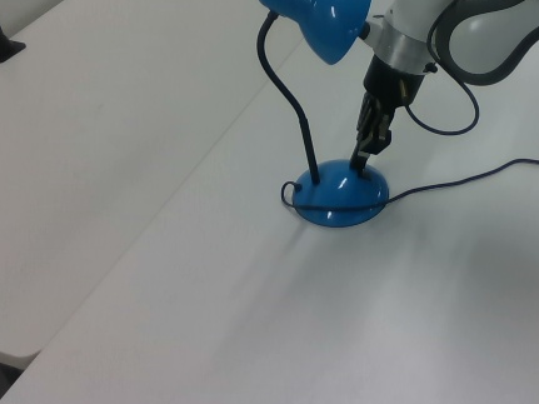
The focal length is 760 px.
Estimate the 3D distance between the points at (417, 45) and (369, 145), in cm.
15.5
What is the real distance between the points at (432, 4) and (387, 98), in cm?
14.3
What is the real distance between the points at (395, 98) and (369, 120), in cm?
5.9
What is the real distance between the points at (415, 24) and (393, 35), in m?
0.033
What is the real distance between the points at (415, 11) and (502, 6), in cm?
13.9
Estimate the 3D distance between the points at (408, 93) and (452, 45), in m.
0.163
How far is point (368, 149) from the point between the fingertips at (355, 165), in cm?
6.0
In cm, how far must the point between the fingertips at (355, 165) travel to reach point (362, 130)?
7.3
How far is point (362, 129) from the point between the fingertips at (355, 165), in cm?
7.3
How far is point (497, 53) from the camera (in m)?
0.836
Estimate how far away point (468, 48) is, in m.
0.840
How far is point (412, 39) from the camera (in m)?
0.951
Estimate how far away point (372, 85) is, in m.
1.006
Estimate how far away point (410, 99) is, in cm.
101.4
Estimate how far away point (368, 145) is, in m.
1.025
